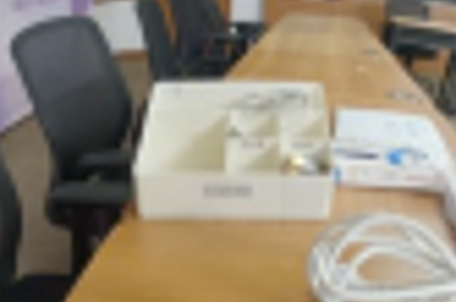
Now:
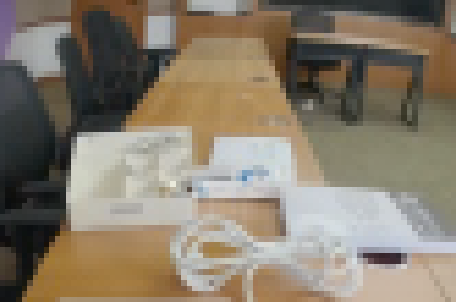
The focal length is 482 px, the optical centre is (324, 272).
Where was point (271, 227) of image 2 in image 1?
[441, 233]
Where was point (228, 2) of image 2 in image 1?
out of view
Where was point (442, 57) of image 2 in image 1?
out of view
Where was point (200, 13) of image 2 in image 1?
out of view
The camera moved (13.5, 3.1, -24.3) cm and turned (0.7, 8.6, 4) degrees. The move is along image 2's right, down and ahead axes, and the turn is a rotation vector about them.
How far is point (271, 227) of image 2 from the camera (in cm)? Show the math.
In image 1: (441, 233)
Lens distortion: small
Without the rotation = (441, 233) rotated by (-0.7, -8.6, -4) degrees = (364, 234)
Disparity in x = 364 - 271 = 93 px
Pixels from centre = 364 - 324 = 40 px
Depth = (focal length × move right - pixels from centre × move ahead) / disparity = (482 × 13.5 - 40 × (-24.3)) / 93 = (6507 - (-972)) / 93 = 7479 / 93 = 80.4 cm
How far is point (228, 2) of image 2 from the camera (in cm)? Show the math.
In image 1: out of view, so can't triangulate
Depth by eye ≈ 492.2 cm
